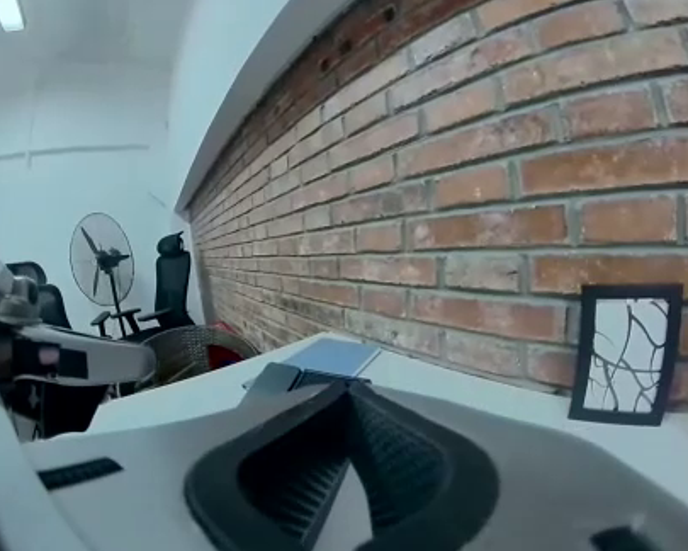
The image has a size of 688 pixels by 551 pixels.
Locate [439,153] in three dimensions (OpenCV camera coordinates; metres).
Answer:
(0.137, -0.174, 0.332)

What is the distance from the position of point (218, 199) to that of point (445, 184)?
128.4cm

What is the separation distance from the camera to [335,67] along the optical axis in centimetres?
45.1

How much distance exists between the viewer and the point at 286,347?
1.796 feet

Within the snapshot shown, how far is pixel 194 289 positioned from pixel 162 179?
116.6 cm

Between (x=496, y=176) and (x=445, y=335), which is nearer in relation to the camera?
(x=496, y=176)

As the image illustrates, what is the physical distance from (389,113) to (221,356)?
1.106m

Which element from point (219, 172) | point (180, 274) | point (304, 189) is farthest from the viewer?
point (180, 274)

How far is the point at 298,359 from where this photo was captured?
474 mm

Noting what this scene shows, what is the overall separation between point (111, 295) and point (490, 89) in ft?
8.743

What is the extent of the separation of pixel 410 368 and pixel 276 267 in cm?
54.6

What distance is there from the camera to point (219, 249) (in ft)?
4.473

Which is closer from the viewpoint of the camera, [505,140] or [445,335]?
[505,140]

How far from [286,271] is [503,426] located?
72.3 cm

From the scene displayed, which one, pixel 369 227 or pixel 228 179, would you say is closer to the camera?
pixel 369 227

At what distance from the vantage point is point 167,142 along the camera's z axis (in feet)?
7.071

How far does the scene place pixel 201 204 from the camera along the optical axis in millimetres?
1664

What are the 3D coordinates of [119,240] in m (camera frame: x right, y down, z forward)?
(-1.787, -0.251, 1.658)

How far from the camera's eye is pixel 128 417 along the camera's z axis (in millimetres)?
310

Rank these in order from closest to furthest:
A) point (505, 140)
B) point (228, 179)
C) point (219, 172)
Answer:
1. point (505, 140)
2. point (228, 179)
3. point (219, 172)

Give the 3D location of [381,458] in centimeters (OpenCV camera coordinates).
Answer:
(1.3, 6.6, 8.3)

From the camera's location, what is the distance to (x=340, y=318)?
0.583m

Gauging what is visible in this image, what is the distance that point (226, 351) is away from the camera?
1059 millimetres
